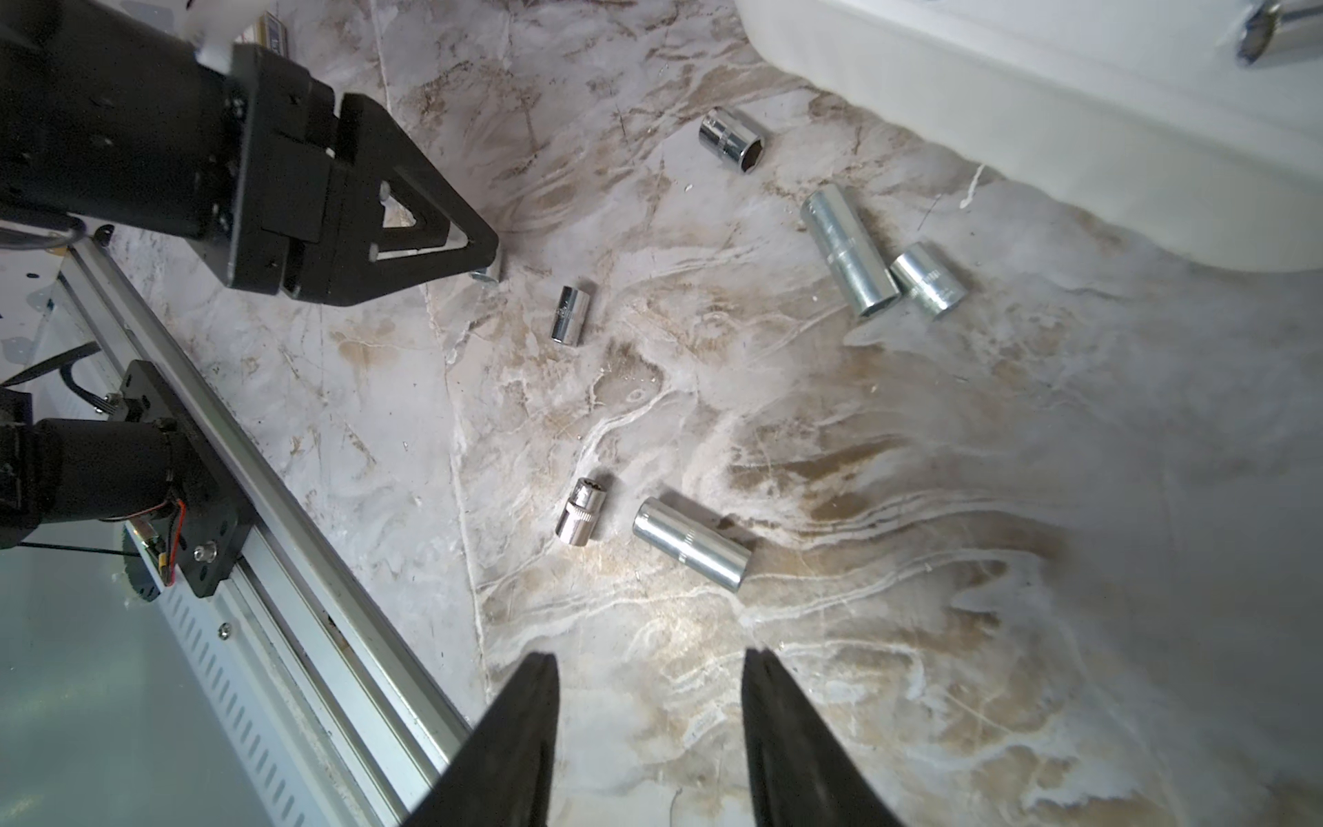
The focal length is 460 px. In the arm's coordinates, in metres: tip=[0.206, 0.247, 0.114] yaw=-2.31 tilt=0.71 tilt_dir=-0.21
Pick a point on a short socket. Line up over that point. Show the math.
Short socket: at (580, 511)
Where the gripper would land: (755, 580)
Error right in the picture ≈ -0.072 m
Error up in the picture ≈ 0.025 m
Picture right, in the arm's axes = (cos(yaw), sin(yaw)) = (cos(-2.31), sin(-2.31)) = (-0.674, -0.739)
Picture up, in the arm's axes = (-sin(yaw), cos(yaw)) = (0.739, -0.674)
Move = error right × picture right + error up × picture up = -0.072 × (-0.674, -0.739) + 0.025 × (0.739, -0.674) = (0.067, 0.036) m
Goal = tip + move = (0.206, 0.247) + (0.067, 0.036) = (0.273, 0.283) m
Length of the move = √(0.067² + 0.036²) = 0.076 m
Lined up already (within 0.02 m)? 0.076 ≥ 0.02, so no
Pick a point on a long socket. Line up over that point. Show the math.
Long socket: at (690, 543)
Where the gripper would land: (755, 580)
Error right in the picture ≈ -0.022 m
Error up in the picture ≈ 0.014 m
Picture right, in the arm's axes = (cos(yaw), sin(yaw)) = (cos(-2.31), sin(-2.31)) = (-0.674, -0.739)
Picture up, in the arm's axes = (-sin(yaw), cos(yaw)) = (0.739, -0.674)
Move = error right × picture right + error up × picture up = -0.022 × (-0.674, -0.739) + 0.014 × (0.739, -0.674) = (0.025, 0.007) m
Goal = tip + move = (0.206, 0.247) + (0.025, 0.007) = (0.231, 0.254) m
Length of the move = √(0.025² + 0.007²) = 0.026 m
Lined up already (within 0.02 m)? 0.026 ≥ 0.02, so no
